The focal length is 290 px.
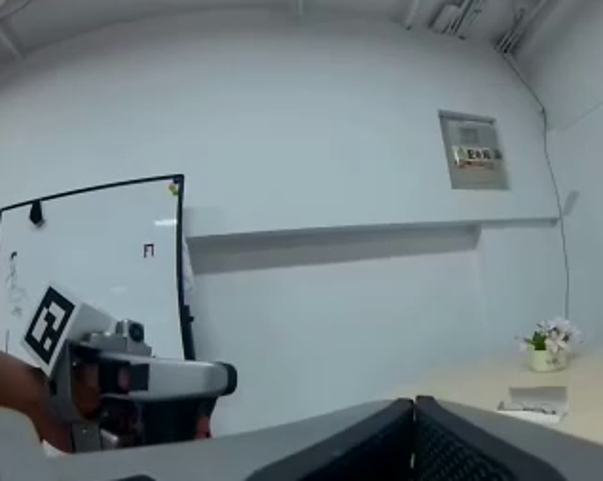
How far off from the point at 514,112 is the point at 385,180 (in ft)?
4.252

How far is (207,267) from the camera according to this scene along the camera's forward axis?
5.306 feet

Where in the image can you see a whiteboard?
[99, 254]

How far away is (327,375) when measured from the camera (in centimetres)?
145.9

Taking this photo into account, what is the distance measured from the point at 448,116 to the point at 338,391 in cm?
186.5

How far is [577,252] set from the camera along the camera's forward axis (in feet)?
4.491

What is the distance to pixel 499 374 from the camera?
79.4 cm

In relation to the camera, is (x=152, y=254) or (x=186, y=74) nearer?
(x=152, y=254)

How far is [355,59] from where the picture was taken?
1.765 meters

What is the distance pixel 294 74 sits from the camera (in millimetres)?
1729

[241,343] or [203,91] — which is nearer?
[241,343]

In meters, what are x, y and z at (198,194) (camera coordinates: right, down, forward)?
(-0.531, -0.234, 1.542)

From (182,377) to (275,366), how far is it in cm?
138.9

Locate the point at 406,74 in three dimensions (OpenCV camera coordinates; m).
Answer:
(0.636, -1.157, 1.737)

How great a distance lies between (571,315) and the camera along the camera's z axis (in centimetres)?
140.1

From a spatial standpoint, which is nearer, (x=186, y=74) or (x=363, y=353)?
(x=363, y=353)

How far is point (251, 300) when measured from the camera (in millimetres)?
1568

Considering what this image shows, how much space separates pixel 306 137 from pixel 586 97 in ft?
6.280
